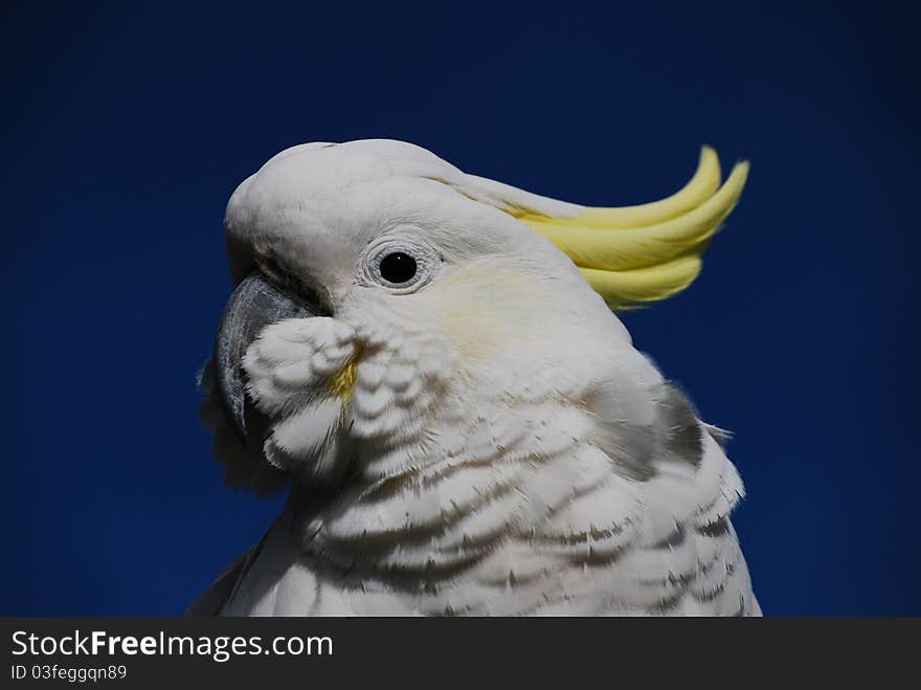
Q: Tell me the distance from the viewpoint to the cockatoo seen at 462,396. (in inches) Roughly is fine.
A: approx. 16 inches
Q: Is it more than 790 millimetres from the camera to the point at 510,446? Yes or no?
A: no
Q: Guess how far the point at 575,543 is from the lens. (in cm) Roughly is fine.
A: approx. 41 centimetres
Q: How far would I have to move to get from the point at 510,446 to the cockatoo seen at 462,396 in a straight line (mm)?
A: approx. 22 millimetres
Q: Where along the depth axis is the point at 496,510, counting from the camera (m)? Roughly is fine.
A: approx. 0.40 metres
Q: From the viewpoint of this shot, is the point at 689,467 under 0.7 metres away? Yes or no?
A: yes
